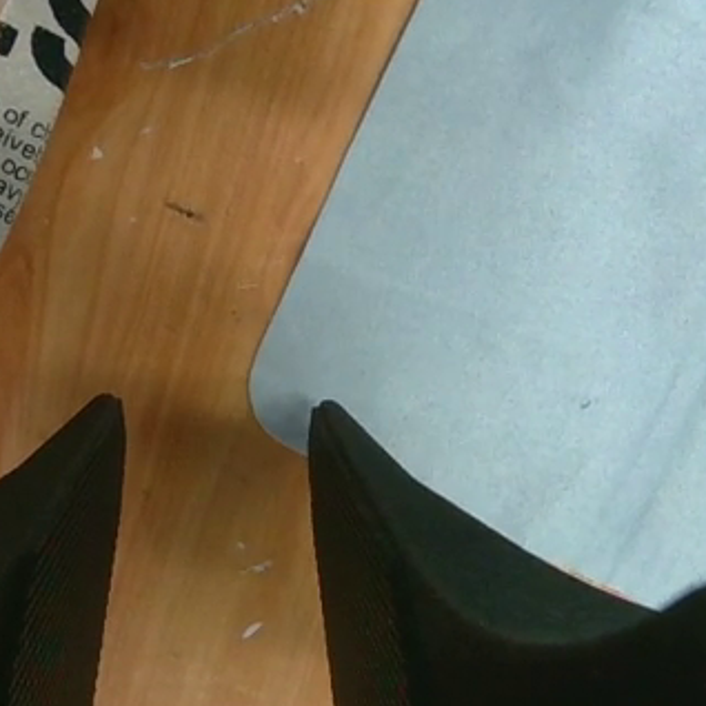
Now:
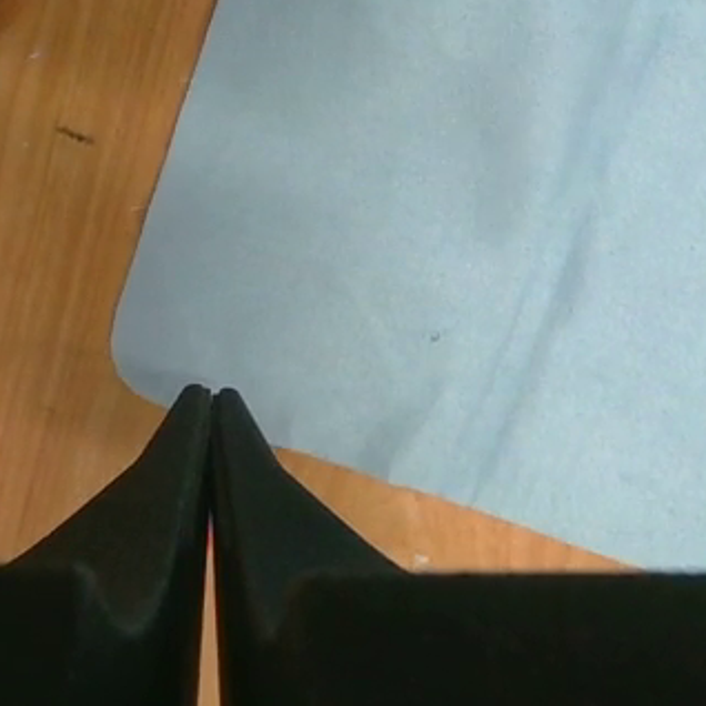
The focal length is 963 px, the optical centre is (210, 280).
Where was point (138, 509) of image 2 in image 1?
on the gripper
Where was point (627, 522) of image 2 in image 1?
out of view
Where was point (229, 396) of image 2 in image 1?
moved
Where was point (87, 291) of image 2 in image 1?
[190, 370]
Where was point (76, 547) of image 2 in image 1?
on the gripper
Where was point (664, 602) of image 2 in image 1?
on the gripper
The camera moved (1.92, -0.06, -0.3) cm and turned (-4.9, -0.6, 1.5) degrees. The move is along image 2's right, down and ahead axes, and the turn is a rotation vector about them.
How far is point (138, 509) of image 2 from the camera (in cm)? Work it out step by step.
Same point in image 1: it moves with the camera, so can't triangulate
Depth by eye ~ 9.2 cm
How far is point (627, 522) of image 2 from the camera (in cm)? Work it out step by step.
Same point in image 1: out of view, so can't triangulate
Depth by eye ~ 15.9 cm
